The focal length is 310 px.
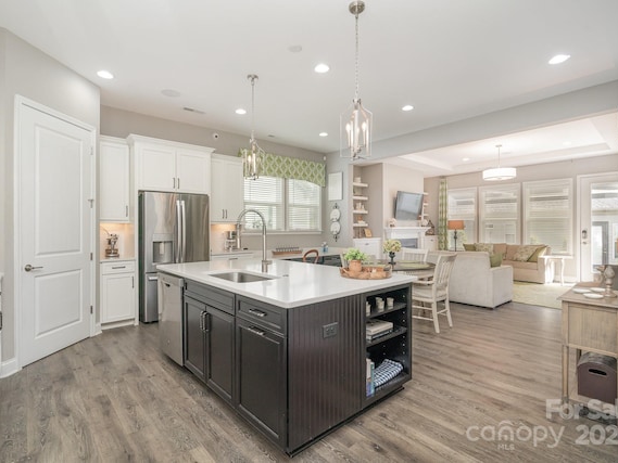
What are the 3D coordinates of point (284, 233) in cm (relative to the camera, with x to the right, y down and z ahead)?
(-50, 5, 639)

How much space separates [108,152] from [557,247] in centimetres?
936

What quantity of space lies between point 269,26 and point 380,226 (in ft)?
16.7

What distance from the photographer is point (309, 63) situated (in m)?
3.24

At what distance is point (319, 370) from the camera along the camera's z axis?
1.83 meters

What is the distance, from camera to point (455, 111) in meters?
4.51

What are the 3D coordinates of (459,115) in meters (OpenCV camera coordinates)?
(2.26, -1.73, 4.68)

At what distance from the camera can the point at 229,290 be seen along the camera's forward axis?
2063mm

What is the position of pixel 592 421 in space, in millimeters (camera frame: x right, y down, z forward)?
(1860, 1248, 2051)

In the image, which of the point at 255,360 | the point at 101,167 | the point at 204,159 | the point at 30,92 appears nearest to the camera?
the point at 255,360

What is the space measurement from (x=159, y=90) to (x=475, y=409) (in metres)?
4.55

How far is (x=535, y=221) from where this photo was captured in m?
7.87

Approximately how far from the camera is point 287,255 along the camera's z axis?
5.92 m

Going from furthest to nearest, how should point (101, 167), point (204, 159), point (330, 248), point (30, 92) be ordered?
point (330, 248) → point (204, 159) → point (101, 167) → point (30, 92)

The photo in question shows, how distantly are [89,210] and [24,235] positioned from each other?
793 mm

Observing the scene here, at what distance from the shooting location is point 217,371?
7.46 feet

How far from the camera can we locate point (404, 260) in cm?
487

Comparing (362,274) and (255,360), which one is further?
(362,274)

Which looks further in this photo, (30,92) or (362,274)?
(30,92)

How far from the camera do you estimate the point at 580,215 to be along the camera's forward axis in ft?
23.5

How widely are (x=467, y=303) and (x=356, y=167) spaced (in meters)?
3.74

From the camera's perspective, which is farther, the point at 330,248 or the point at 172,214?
the point at 330,248

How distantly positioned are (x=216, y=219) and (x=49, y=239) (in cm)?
226
